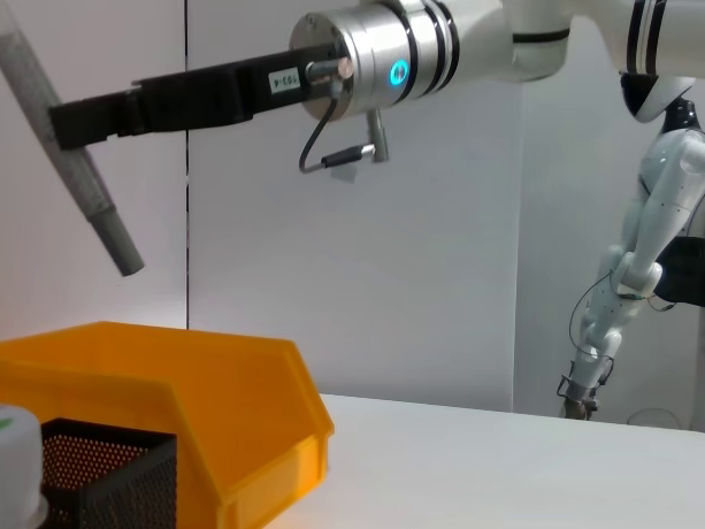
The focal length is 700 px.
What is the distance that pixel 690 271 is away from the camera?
185.0cm

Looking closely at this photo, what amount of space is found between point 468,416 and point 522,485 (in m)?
0.180

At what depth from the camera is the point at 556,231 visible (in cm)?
264.7

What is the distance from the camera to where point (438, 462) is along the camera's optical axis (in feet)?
1.962

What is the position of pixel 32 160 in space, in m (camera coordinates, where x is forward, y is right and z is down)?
(0.606, -0.274, -0.089)

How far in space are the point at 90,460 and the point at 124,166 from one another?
44.9cm

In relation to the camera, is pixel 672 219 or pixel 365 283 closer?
pixel 365 283

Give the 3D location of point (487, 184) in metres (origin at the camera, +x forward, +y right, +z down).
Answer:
(0.801, 0.153, -0.091)

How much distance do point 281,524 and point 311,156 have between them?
47.1 centimetres

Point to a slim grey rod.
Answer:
(101, 209)

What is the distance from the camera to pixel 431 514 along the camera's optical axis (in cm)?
50.0

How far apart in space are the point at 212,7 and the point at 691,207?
133.8 centimetres

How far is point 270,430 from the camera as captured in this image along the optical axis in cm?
50.6

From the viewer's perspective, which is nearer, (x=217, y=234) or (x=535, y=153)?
(x=217, y=234)

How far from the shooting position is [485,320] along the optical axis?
2.655 feet

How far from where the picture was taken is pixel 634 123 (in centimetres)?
257.8

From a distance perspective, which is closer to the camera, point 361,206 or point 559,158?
point 361,206

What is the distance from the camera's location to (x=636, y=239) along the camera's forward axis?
6.141 ft
